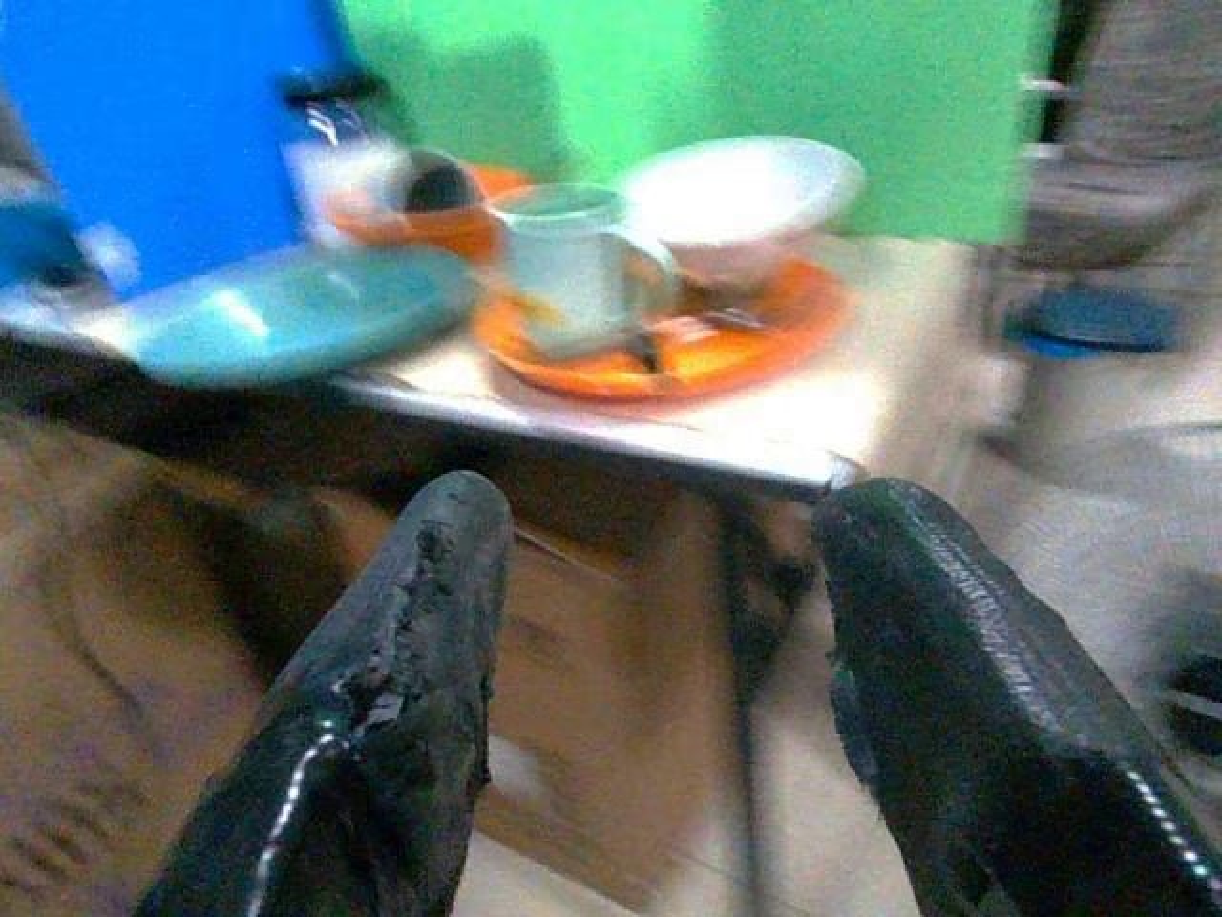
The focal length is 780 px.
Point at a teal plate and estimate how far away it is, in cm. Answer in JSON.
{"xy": [298, 314], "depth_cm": 58.3}
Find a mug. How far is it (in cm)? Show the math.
Position in the image: (569, 249)
Opposite edges: (512, 286), (643, 239)
Apparent size = √((643 - 512)² + (286 - 239)²) = 139 px
Physical size ≈ 7.8 cm
Distance = focal length × physical size / apparent size = 780 × 7.8 / 139 = 43.8 cm
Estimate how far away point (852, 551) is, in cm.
8.7
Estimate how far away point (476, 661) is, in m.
0.077
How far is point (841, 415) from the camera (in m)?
0.372
